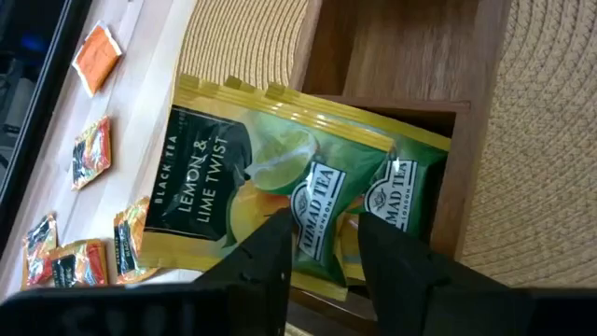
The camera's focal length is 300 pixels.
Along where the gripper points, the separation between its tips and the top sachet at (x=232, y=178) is 0.3in.
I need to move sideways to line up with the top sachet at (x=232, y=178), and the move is 1.4in to the left.
